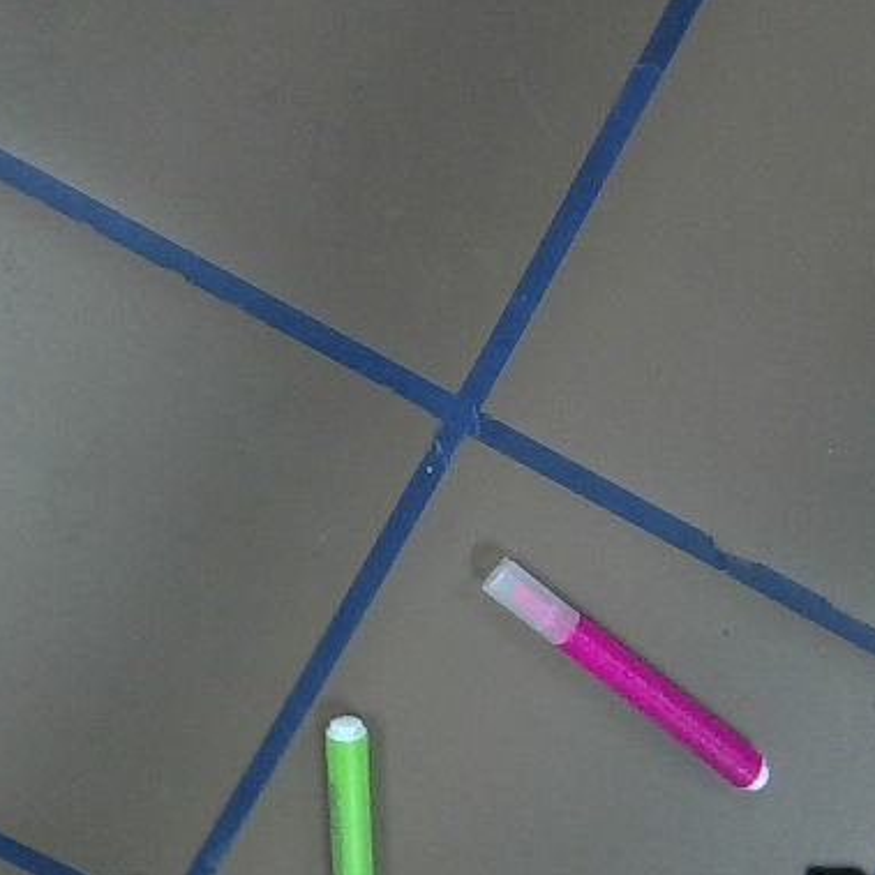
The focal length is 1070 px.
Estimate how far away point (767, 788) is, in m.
0.419
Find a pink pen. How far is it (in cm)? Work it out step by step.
Location: (511, 585)
Endpoints: (493, 570), (766, 783)
Span in pixels = sqrt((766 - 493)^2 + (783 - 570)^2) = 346 px
Physical span: about 13.2 cm
Depth = focal length * physical span / span in pixels = 1070 * 13.2 / 346 = 40.8 cm
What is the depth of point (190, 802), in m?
0.427
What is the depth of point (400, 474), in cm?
40.0
